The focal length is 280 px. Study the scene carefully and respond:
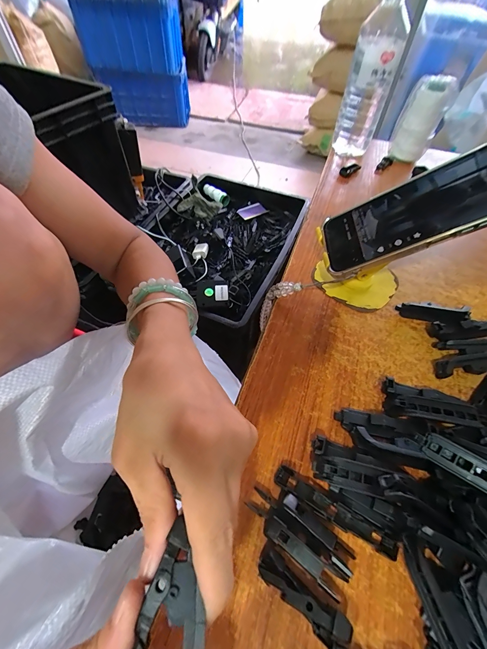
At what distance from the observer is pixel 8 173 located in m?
0.19

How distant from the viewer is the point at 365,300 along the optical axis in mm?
316

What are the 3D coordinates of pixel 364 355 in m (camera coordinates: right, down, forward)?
(0.120, 0.030, 0.279)

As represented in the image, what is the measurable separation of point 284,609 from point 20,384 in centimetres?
24.4

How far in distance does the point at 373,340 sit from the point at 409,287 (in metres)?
0.10

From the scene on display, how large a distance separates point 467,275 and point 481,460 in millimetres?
251

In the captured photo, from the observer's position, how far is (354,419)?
23.2 centimetres

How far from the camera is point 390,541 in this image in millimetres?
188

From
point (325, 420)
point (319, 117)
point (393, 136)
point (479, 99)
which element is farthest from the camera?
point (319, 117)

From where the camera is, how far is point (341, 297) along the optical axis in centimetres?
32.1

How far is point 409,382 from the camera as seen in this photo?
0.26 meters

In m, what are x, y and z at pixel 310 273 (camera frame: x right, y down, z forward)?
(0.081, -0.062, 0.343)

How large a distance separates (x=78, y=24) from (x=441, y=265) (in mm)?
2536

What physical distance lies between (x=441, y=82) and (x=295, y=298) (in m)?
0.45

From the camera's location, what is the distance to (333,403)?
0.815 ft

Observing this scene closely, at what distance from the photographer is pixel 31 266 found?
175mm

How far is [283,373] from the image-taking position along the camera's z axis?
0.26m

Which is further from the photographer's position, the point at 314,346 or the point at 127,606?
the point at 314,346

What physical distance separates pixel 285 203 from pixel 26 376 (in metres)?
0.91

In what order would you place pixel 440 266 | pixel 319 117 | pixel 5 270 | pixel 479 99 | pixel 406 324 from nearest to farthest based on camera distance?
pixel 5 270 → pixel 406 324 → pixel 440 266 → pixel 479 99 → pixel 319 117

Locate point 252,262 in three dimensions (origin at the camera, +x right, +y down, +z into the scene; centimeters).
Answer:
(2.6, -18.6, 84.6)

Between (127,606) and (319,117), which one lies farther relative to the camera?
(319,117)

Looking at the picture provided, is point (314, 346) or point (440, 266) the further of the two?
point (440, 266)
